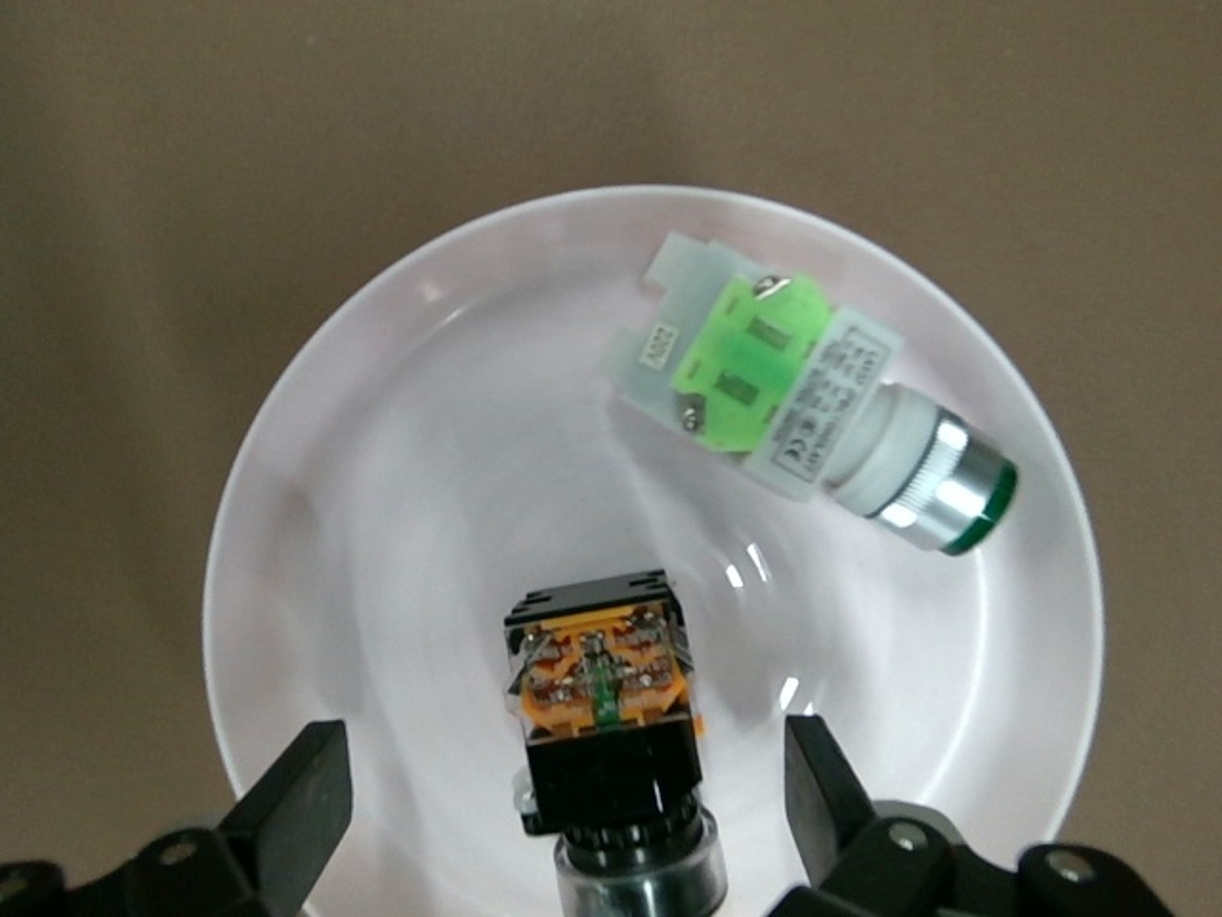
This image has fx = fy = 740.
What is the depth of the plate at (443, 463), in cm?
15.3
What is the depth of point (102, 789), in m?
0.176
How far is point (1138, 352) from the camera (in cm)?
16.6
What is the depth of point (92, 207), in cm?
17.0
